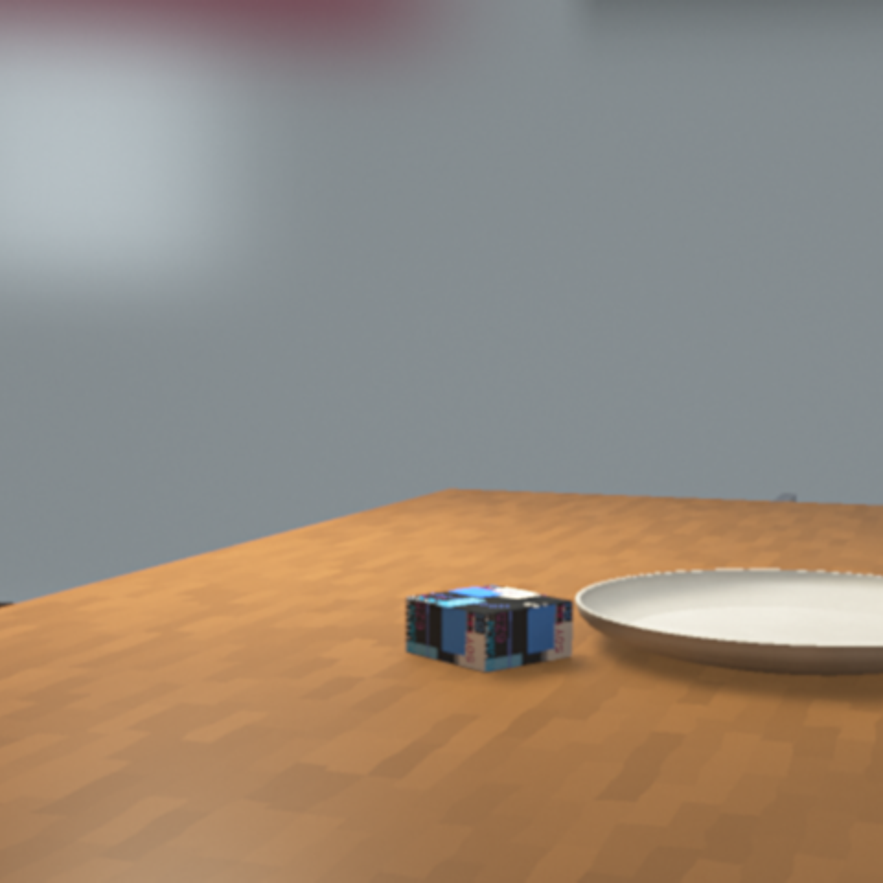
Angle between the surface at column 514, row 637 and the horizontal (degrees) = 90°
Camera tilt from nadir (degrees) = 86°
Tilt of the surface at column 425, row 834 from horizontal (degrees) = 0°
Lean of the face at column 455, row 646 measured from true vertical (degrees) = 0°
